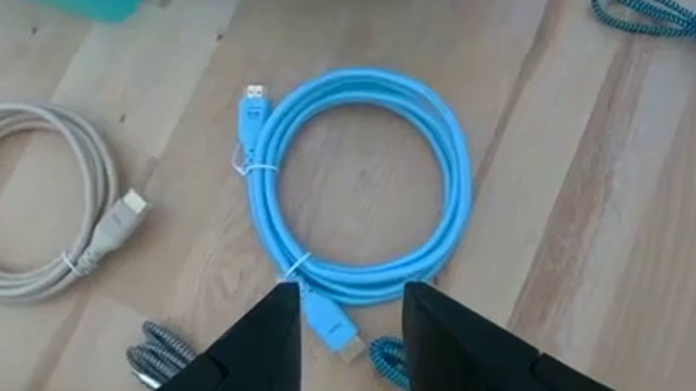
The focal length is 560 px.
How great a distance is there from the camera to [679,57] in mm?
350

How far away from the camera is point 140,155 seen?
0.356 m

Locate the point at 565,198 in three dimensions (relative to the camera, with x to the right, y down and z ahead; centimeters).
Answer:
(12.5, 0.2, 33.6)

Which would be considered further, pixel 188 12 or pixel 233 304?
pixel 188 12

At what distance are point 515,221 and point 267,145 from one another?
0.152 metres

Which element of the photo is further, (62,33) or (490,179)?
(62,33)

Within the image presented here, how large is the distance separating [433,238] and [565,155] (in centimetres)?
9.7

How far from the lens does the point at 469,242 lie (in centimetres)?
33.4

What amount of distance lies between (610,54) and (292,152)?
203 mm

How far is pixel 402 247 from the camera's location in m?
0.335

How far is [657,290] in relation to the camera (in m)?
0.323

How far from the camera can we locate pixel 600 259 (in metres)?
0.328

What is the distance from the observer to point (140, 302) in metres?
0.337

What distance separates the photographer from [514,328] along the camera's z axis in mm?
323

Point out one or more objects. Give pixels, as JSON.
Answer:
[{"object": "light blue cable coil", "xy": [366, 185]}]

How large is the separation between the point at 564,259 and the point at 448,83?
0.410 feet

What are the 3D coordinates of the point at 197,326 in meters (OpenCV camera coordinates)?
(-0.092, 0.080, 0.332)
